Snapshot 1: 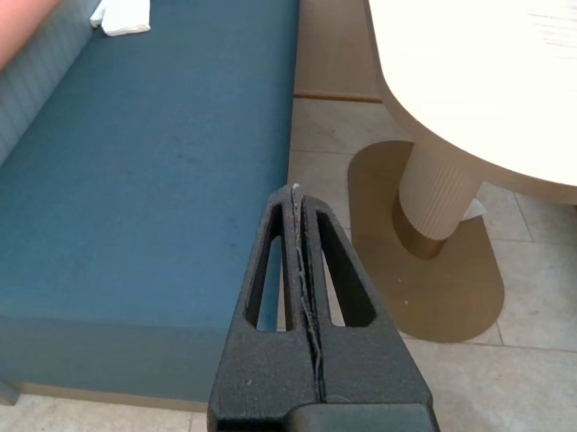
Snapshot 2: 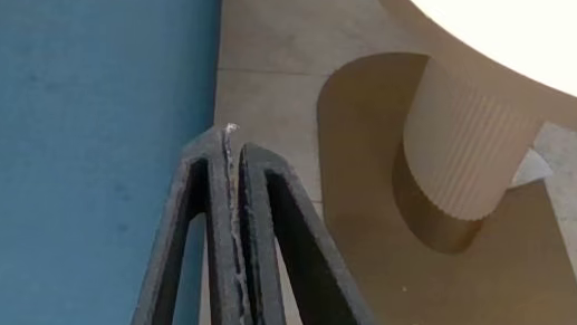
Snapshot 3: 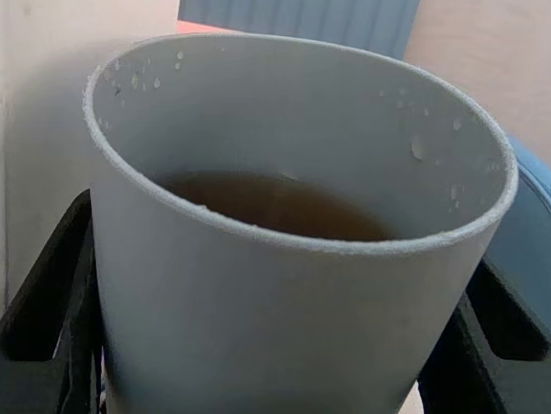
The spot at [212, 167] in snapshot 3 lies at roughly 0.126 m from the camera.
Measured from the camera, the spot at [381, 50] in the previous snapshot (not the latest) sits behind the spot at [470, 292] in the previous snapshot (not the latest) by 0.384 m.
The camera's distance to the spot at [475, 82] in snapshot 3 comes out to 1.128 m.
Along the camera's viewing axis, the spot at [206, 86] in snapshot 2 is 0.817 m out.
